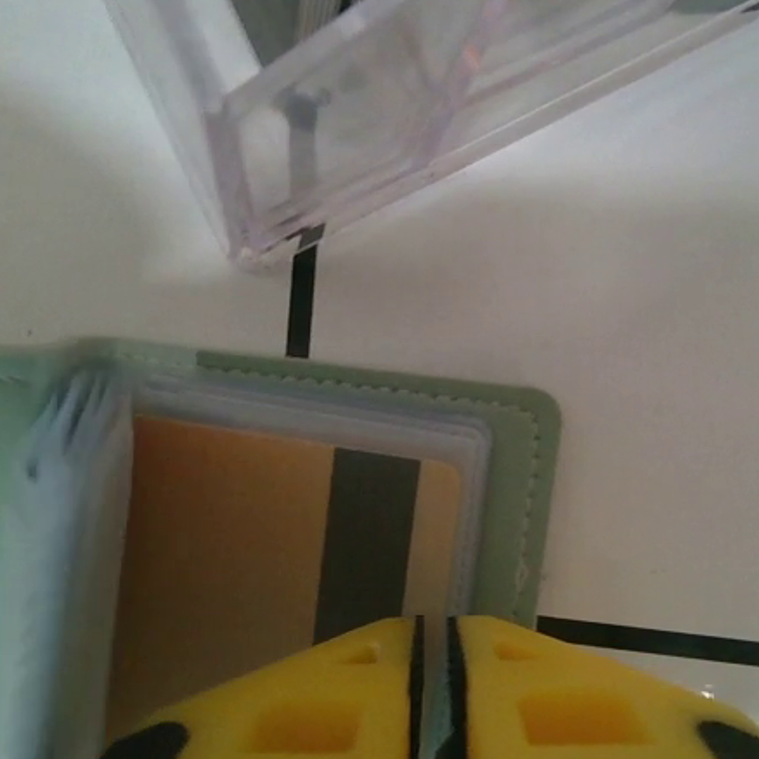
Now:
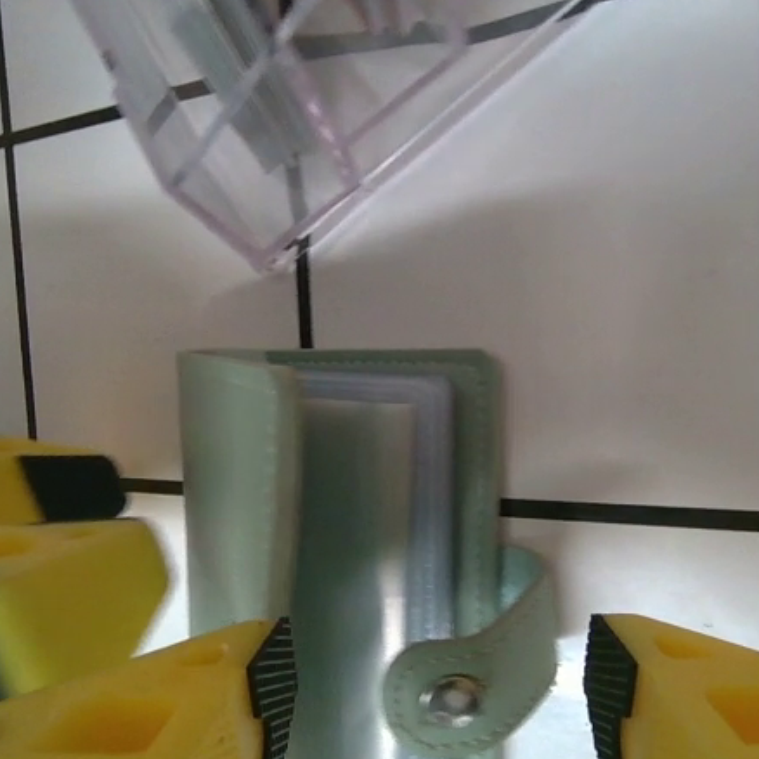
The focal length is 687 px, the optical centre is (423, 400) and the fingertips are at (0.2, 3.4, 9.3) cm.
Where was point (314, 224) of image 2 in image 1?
[330, 205]
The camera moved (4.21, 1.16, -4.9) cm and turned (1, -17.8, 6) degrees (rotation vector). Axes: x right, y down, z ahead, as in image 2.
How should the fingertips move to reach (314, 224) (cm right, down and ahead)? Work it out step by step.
Match in image 1: (330, 205)
Lens distortion: small
Without the rotation = (330, 205) rotated by (-1, 17.8, -6) degrees = (525, 217)
Parallax in x = 525 − 314 = 211 px
Pixels from centre = 525 − 423 = 102 px
Depth = (focal length × move right − pixels from centre × move ahead) ÷ parallax = (687 × 4.21 − 102 × (-4.9)) ÷ 211 = (2892.27 − (-499.8)) ÷ 211 = 3392.07 ÷ 211 = 16.1 cm
Right of the camera = (x − centre x) × depth ÷ focal length = (314 − 423) × 16.1 ÷ 687 = -2.6 cm
Down from the camera = (y − centre y) × depth ÷ focal length = (224 − 400) × 16.1 ÷ 687 = -4.1 cm
Offset = (right, down, depth) − fingertips = (-2.6, -4.1, 16.1) − (0.2, 3.4, 9.3) = (-2.8, -7.5, 6.8) cm
Between the fingers? no
